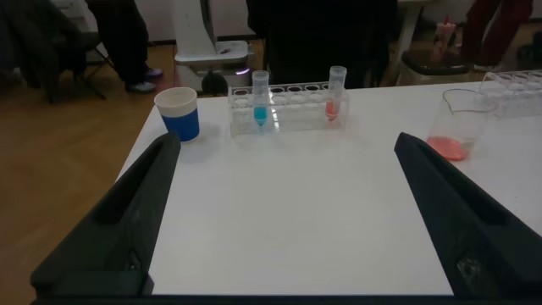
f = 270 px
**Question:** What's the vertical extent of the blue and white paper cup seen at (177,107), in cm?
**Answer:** 9.0cm.

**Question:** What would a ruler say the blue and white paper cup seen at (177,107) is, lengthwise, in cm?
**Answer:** 10.5cm.

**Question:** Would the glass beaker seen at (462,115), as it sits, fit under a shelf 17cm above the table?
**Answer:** Yes.

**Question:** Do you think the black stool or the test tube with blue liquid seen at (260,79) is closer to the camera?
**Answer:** The test tube with blue liquid.

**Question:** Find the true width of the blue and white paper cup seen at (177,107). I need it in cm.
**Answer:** 6.5cm.

